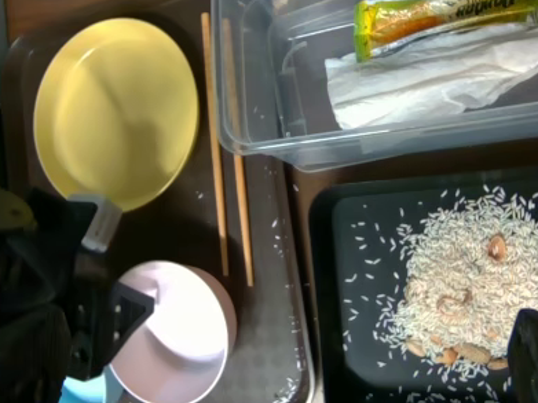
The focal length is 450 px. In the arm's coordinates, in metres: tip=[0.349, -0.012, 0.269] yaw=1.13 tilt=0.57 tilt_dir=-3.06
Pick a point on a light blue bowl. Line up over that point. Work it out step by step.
Light blue bowl: at (90, 398)
Going straight down, the gripper lands at: (389, 247)
Error right in the picture ≈ -0.281 m
Error up in the picture ≈ -0.152 m
Picture right, in the arm's axes = (cos(yaw), sin(yaw)) = (cos(1.13), sin(1.13)) = (0.427, 0.904)
Picture up, in the arm's axes = (-sin(yaw), cos(yaw)) = (-0.904, 0.427)
Move = error right × picture right + error up × picture up = -0.281 × (0.427, 0.904) + (-0.152) × (-0.904, 0.427) = (0.017, -0.319) m
Goal = tip + move = (0.349, -0.012) + (0.017, -0.319) = (0.366, -0.331) m
Length of the move = √(0.017² + (-0.319)²) = 0.319 m
Lined up before the move (within 0.02 m)? 0.319 ≥ 0.02, so no
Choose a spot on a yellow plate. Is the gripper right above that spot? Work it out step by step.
Yellow plate: at (117, 101)
Going straight down, the gripper lands at: (389, 247)
Error right in the picture ≈ -0.260 m
Error up in the picture ≈ 0.136 m
Picture right, in the arm's axes = (cos(yaw), sin(yaw)) = (cos(1.13), sin(1.13)) = (0.427, 0.904)
Picture up, in the arm's axes = (-sin(yaw), cos(yaw)) = (-0.904, 0.427)
Move = error right × picture right + error up × picture up = -0.260 × (0.427, 0.904) + 0.136 × (-0.904, 0.427) = (-0.234, -0.177) m
Goal = tip + move = (0.349, -0.012) + (-0.234, -0.177) = (0.115, -0.189) m
Length of the move = √((-0.234)² + (-0.177)²) = 0.293 m
Lined up (within 0.02 m)? 0.293 ≥ 0.02, so no
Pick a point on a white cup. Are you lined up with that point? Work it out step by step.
White cup: at (169, 362)
Going straight down, the gripper lands at: (389, 247)
Error right in the picture ≈ -0.188 m
Error up in the picture ≈ -0.105 m
Picture right, in the arm's axes = (cos(yaw), sin(yaw)) = (cos(1.13), sin(1.13)) = (0.427, 0.904)
Picture up, in the arm's axes = (-sin(yaw), cos(yaw)) = (-0.904, 0.427)
Move = error right × picture right + error up × picture up = -0.188 × (0.427, 0.904) + (-0.105) × (-0.904, 0.427) = (0.015, -0.215) m
Goal = tip + move = (0.349, -0.012) + (0.015, -0.215) = (0.364, -0.227) m
Length of the move = √(0.015² + (-0.215)²) = 0.216 m
Lined up (within 0.02 m)? 0.216 ≥ 0.02, so no
